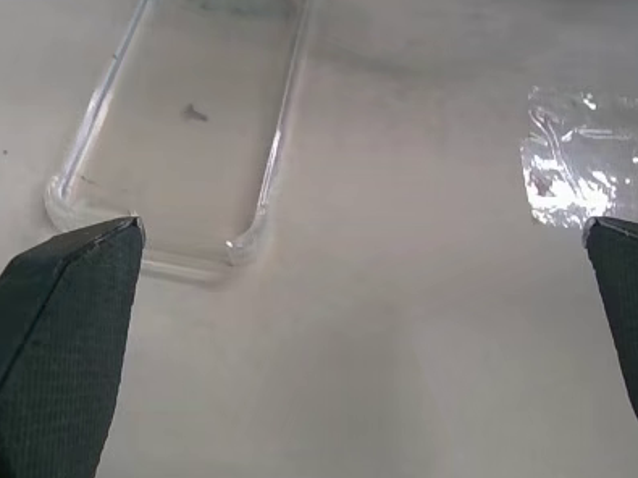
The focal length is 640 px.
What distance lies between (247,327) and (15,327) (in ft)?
0.31

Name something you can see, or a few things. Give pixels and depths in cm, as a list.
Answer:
- case (189, 102): 19.3 cm

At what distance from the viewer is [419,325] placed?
0.16 m

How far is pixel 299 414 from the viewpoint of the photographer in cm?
14.7

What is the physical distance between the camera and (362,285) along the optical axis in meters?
0.17

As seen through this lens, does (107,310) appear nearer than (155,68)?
Yes

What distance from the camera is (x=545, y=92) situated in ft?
0.71

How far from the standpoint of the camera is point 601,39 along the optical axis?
0.23 meters

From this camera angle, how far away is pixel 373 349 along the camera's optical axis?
0.16 m

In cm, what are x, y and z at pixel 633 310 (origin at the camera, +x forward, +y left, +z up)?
(8.8, -4.3, -1.0)

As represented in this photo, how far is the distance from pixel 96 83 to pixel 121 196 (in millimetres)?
43

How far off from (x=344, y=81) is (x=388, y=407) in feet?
0.35

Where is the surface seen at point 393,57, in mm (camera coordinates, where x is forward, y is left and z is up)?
(214, -25, 62)

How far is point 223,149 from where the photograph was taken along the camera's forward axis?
0.19 metres

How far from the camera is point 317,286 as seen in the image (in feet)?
0.54

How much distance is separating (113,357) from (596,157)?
0.17 m

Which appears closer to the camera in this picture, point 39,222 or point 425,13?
point 39,222

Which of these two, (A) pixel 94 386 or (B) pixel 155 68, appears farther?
(B) pixel 155 68
